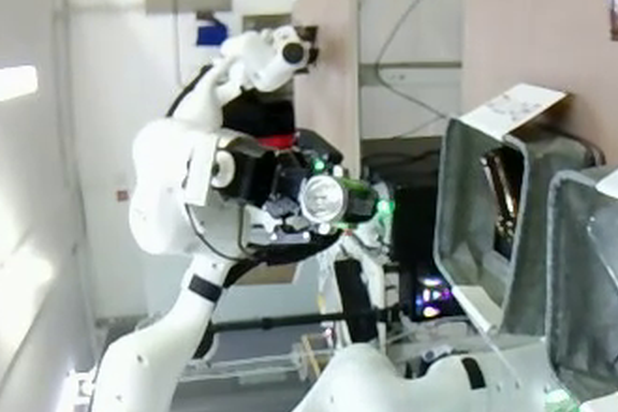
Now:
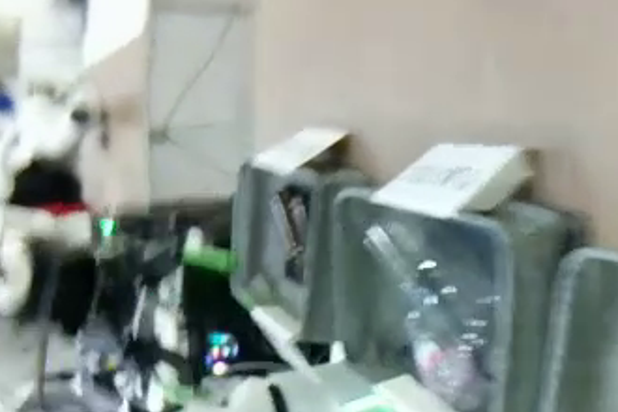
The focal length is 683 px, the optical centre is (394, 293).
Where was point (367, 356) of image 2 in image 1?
[576, 361]
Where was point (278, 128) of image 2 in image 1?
[488, 81]
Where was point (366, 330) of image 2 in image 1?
[577, 329]
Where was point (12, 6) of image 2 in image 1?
out of view
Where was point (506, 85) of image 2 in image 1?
out of view
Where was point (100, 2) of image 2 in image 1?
out of view
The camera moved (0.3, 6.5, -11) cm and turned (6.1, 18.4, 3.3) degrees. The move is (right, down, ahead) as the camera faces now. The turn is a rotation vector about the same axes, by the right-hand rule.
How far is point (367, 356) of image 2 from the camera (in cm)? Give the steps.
Match in image 1: (576, 361)
Lens distortion: small
Corrected for the turn = (576, 361) rotated by (-6.1, -18.4, -3.3) degrees = (359, 428)
Parallax in y = 428 - 356 = 72 px
Pixels from centre = 428 - 293 = 135 px
Depth = (focal length * move down - pixels from centre * move ahead) / parallax = (683 * 6.5 - 135 * (-11)) / 72 = (4439.5 - (-1485)) / 72 = 5924.5 / 72 = 82.3 cm
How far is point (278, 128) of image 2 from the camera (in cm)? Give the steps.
Match in image 1: (488, 81)
Lens distortion: too large to triangulate
Estimated depth ~ 109.5 cm
